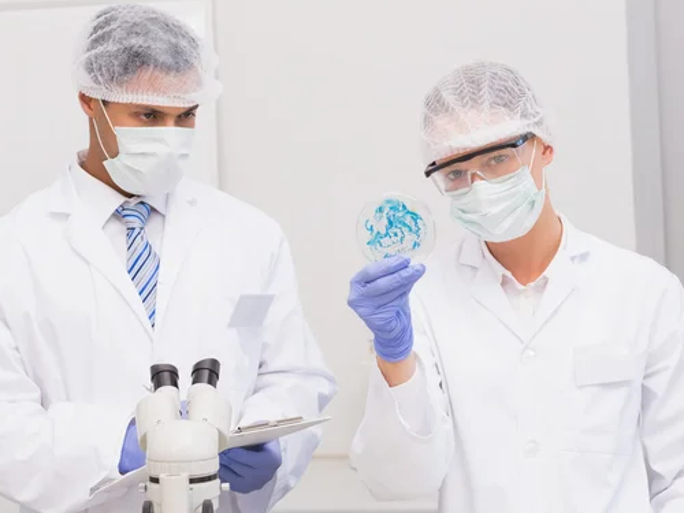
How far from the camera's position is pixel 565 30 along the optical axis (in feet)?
8.59

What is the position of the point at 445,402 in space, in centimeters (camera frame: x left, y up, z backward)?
(-17, -25, -154)

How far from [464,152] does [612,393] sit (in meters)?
0.47

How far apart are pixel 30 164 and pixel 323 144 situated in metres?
0.85

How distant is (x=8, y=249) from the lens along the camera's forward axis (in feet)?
5.74

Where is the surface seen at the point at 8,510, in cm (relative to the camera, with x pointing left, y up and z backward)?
(81, -61, -223)

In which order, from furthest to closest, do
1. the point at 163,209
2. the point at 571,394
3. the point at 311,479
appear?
the point at 311,479 → the point at 163,209 → the point at 571,394

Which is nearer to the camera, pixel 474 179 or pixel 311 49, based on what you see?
pixel 474 179

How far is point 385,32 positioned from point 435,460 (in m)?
1.54

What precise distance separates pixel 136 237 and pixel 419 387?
0.68 meters

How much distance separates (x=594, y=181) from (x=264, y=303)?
4.20ft

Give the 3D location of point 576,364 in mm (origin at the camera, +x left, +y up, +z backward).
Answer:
(-392, -181, -1532)

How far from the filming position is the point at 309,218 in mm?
2679

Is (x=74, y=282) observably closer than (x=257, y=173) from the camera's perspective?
Yes

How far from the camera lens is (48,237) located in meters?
1.78

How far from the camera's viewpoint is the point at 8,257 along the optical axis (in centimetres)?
174

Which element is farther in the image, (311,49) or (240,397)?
(311,49)

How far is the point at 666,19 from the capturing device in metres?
2.66

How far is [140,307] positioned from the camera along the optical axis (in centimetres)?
171

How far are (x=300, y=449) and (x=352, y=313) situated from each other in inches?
35.7

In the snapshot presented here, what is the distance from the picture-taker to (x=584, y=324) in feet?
5.18

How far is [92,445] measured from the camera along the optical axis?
155cm

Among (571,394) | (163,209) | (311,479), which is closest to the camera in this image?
(571,394)
